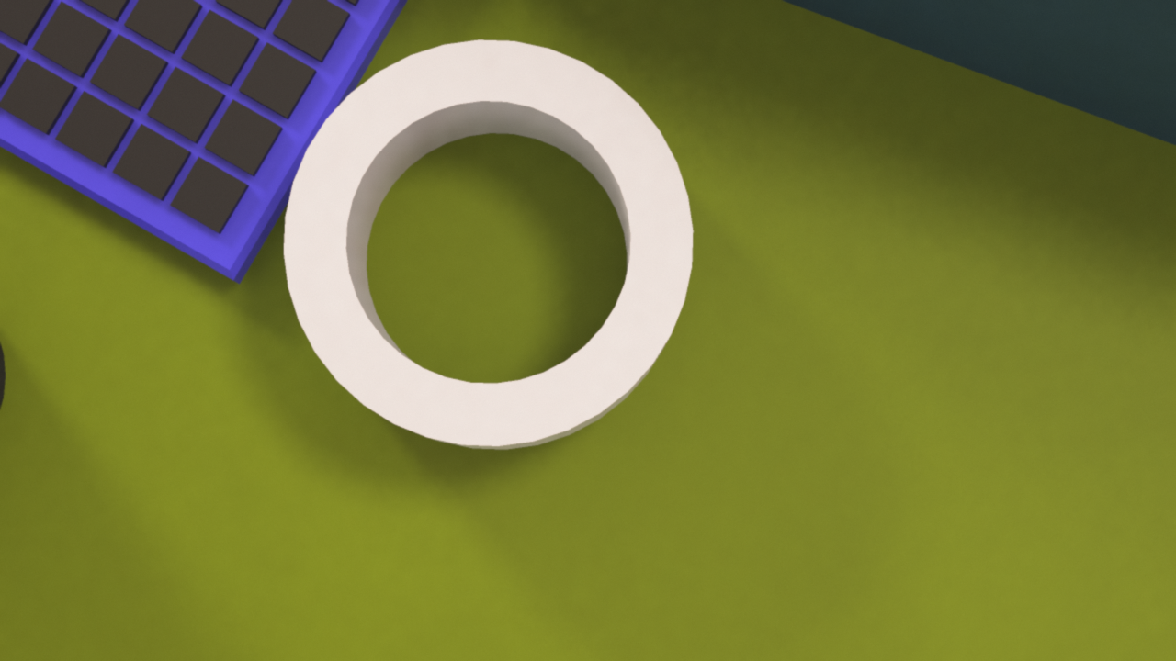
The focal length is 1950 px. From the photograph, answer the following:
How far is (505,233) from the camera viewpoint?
1.869 ft

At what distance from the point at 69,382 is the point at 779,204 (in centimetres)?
21.3

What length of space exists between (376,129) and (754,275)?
0.396ft

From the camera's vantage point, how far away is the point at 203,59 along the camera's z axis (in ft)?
1.826

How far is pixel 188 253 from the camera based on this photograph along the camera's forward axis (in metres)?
0.557

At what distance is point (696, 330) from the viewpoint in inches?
22.34

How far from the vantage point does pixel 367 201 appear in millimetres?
545

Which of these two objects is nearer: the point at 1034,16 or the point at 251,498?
the point at 1034,16

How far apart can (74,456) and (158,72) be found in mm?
113

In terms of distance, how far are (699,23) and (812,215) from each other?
0.215 ft

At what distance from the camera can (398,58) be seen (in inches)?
22.59

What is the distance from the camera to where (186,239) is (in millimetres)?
555

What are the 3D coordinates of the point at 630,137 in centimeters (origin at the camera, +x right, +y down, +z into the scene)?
(1.1, -5.2, 52.3)

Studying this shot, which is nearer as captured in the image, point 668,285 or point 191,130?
point 668,285

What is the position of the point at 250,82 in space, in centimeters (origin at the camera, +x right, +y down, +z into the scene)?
(-9.6, -7.1, 55.6)

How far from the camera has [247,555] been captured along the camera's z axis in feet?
1.845

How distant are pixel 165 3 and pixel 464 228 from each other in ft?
0.349

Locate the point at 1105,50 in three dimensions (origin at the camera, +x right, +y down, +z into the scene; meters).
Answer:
(0.135, -0.073, 0.510)

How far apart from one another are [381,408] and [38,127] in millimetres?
134

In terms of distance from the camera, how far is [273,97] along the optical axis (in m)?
0.556

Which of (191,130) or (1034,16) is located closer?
(1034,16)
